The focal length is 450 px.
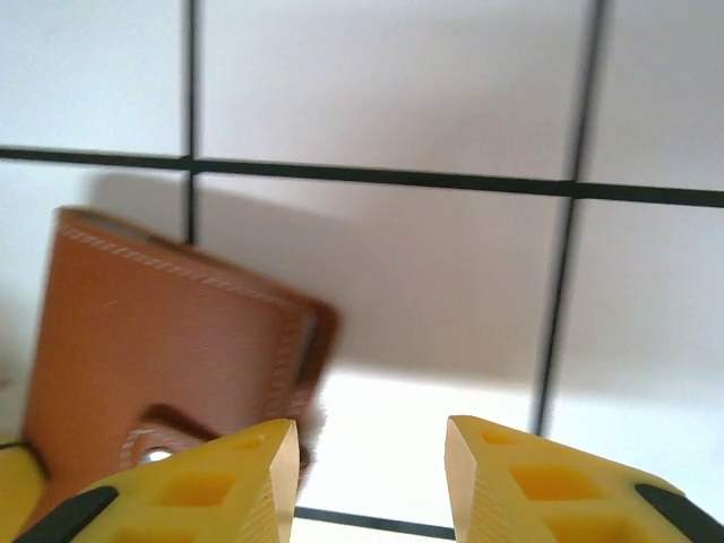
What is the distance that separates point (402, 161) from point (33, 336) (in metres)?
0.12

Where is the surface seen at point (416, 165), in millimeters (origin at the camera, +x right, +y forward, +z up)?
(14, 114, 28)

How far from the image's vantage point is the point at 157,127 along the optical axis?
0.12 m

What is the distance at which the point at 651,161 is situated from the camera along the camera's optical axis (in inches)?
4.23

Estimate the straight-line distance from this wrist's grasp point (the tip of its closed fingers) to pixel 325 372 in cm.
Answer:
3.5

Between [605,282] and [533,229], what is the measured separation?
0.02 meters

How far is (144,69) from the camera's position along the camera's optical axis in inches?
4.63

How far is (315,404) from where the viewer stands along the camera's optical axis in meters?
0.13

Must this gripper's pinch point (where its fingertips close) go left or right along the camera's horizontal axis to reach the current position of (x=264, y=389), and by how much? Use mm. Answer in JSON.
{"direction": "left", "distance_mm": 26}

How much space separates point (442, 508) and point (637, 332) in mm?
72

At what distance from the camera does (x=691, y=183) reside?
0.11m

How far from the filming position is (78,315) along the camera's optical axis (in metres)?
0.11

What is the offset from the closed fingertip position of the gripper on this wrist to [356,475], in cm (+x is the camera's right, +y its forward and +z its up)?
(-0.3, 3.7, -2.4)

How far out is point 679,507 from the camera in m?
0.06

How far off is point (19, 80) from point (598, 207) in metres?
0.16

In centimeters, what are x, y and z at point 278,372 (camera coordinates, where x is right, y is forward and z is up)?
(-2.0, 10.7, -2.3)

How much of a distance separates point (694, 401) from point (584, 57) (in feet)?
0.30

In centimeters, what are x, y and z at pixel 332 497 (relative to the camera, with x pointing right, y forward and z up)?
(-0.9, 13.2, -6.5)

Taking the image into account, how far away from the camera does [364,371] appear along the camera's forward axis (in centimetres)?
12.4

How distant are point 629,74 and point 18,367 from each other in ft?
0.62

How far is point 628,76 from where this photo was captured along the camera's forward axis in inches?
4.13

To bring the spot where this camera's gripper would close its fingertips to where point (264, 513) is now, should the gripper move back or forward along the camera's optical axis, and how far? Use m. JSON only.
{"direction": "back", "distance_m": 0.026}
